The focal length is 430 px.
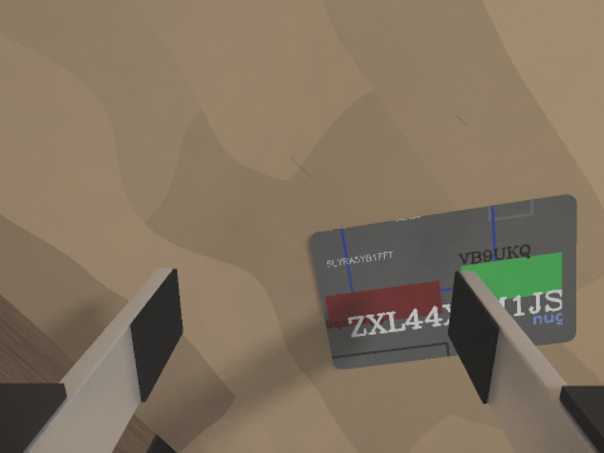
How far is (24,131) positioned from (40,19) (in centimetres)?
3.4

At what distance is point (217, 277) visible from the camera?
0.152 m

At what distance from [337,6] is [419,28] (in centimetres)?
2.4

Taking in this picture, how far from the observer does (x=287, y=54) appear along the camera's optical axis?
0.127 metres

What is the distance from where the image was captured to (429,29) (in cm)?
12.2

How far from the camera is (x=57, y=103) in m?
0.138

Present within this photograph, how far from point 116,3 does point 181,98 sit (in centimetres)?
3.1

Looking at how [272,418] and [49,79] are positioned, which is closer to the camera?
[49,79]

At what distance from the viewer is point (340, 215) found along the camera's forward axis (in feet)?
0.464

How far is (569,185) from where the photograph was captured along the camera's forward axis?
0.432ft

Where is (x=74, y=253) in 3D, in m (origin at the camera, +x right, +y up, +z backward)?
(-0.078, -0.009, -0.154)

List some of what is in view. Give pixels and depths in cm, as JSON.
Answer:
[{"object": "card", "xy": [417, 263], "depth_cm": 14.3}]

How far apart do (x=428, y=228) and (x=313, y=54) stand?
0.212 feet

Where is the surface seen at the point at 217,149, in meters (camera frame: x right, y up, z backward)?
(-0.027, 0.024, -0.138)

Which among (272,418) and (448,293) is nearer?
(448,293)

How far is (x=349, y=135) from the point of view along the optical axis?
133mm

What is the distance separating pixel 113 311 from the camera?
0.160 m
